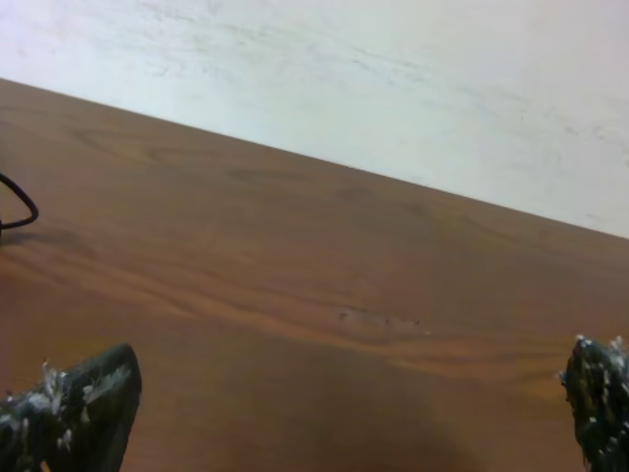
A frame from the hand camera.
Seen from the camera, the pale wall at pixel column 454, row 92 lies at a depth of 52 cm.
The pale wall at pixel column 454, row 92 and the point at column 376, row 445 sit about 43 cm from each other.
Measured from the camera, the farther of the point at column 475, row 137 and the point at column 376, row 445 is the point at column 475, row 137.
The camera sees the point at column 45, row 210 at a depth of 39 cm.
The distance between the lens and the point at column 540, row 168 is 55 cm.
